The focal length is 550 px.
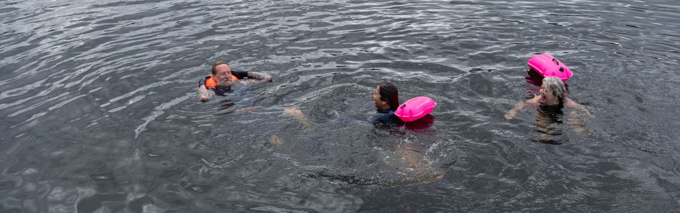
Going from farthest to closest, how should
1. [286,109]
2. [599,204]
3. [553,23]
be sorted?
[553,23]
[286,109]
[599,204]

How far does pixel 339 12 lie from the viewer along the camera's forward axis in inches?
595

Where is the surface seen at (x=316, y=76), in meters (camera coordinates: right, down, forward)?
(-0.45, -0.57, 10.49)

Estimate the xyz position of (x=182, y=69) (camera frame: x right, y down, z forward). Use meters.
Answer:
(-3.20, -0.76, 11.20)

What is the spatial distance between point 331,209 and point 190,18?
398 inches

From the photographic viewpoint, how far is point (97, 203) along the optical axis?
22.0ft

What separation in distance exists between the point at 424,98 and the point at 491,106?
4.76ft

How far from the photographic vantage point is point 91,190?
7.00 metres

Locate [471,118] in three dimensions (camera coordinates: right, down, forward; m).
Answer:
(2.02, 0.19, 8.35)

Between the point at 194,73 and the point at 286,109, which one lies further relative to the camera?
the point at 194,73

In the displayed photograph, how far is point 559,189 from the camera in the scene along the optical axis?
626 cm

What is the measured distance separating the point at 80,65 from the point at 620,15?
13.3 m

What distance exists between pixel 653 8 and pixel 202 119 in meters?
12.8

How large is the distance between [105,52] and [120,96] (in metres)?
3.01

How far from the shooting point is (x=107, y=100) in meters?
9.79

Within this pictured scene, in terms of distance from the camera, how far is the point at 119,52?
40.4 feet

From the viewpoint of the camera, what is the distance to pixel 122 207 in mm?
6617

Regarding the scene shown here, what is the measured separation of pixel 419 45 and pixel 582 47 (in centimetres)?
351

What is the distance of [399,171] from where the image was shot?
683cm

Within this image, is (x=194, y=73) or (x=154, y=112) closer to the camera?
(x=154, y=112)

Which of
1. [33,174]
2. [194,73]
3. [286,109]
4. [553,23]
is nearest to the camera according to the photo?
[33,174]

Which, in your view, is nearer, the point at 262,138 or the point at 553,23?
the point at 262,138

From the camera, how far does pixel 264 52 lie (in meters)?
12.1
